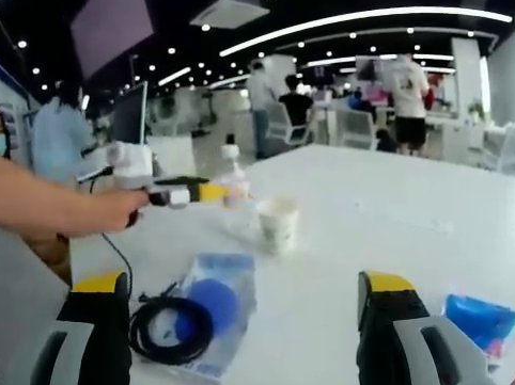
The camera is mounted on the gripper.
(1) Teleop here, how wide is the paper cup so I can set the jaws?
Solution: 5.8 centimetres
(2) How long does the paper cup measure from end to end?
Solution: 9.7 centimetres
